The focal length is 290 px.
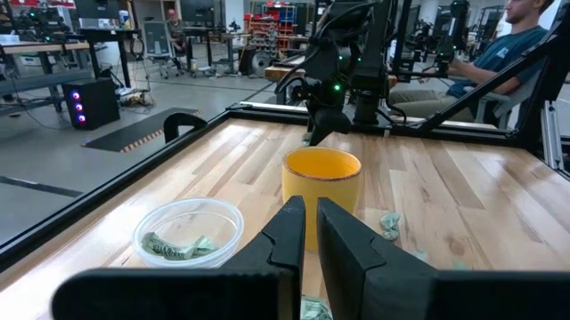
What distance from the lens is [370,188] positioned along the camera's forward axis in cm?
47.1

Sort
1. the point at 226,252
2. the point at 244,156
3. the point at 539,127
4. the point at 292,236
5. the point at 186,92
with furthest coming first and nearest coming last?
the point at 186,92 > the point at 539,127 > the point at 244,156 > the point at 226,252 > the point at 292,236

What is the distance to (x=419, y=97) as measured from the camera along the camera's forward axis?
5.423 feet

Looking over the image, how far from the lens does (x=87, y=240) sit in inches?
13.26

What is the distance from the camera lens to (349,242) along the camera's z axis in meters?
0.072

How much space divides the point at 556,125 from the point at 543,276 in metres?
0.765

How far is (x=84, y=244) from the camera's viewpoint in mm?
332

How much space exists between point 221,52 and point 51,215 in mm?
4942

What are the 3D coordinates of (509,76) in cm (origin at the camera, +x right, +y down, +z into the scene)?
(46.6, -18.0, 59.7)

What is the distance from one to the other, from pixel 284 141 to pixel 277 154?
73 millimetres

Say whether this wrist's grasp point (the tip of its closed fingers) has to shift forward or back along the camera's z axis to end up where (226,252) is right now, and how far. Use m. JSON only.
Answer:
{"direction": "forward", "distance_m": 0.153}

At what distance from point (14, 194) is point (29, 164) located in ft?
1.545

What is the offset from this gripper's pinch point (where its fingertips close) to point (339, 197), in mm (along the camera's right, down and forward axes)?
(42, 16, 180)

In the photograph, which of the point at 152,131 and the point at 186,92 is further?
the point at 186,92

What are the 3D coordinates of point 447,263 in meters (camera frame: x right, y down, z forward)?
(0.181, 0.114, 0.322)

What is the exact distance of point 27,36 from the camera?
2.715 metres

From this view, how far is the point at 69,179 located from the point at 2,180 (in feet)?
1.535

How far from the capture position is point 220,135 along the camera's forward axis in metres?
0.679

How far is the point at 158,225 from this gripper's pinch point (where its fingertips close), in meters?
0.253

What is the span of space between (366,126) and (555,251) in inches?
17.04

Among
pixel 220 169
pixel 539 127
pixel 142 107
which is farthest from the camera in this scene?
pixel 142 107

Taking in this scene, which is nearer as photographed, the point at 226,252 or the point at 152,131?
the point at 226,252

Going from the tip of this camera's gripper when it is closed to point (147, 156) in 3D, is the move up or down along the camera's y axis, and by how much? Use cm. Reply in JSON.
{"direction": "up", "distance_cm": 2.9}

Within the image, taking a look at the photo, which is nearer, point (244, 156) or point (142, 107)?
point (244, 156)

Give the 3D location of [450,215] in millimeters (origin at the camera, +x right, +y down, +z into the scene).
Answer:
(232, 76, 408)

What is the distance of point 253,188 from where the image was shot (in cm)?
46.2

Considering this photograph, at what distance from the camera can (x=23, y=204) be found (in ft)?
5.979
